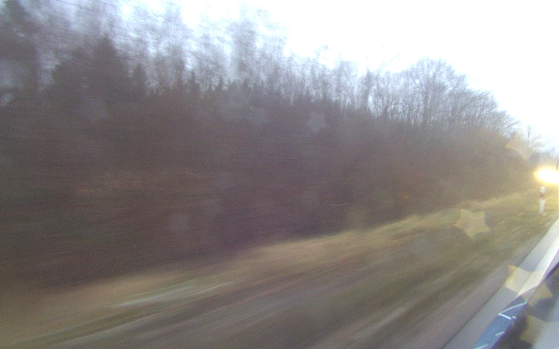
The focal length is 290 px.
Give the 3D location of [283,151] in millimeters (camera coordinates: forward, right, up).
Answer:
(9528, 256, 633)

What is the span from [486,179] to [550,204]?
424 inches

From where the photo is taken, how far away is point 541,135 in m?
49.2

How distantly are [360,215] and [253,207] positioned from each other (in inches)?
162

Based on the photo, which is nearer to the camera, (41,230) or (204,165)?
(41,230)

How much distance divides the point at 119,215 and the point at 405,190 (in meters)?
11.4

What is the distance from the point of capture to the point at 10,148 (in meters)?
5.05

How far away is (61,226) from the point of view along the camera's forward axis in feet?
17.6

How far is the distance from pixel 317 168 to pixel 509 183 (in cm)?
2940

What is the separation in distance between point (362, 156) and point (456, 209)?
26.7 feet

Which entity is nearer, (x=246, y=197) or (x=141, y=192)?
(x=141, y=192)

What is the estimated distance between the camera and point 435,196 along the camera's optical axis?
14.9 m

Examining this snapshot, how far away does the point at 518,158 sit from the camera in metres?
30.3

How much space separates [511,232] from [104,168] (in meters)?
10.9

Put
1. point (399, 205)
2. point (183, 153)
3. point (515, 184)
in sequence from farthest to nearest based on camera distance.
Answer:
point (515, 184) > point (399, 205) > point (183, 153)

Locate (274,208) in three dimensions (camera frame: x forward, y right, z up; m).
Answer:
(9.01, -0.02, -1.10)

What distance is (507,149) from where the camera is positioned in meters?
27.7

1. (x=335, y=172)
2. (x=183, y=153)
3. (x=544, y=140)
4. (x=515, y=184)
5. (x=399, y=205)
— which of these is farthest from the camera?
(x=544, y=140)

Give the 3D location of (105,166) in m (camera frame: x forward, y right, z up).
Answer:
(8.05, -4.74, 0.12)

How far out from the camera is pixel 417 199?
13.9 meters

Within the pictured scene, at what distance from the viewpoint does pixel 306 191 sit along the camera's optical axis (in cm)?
894

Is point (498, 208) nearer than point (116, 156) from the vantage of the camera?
No

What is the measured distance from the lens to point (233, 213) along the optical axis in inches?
293
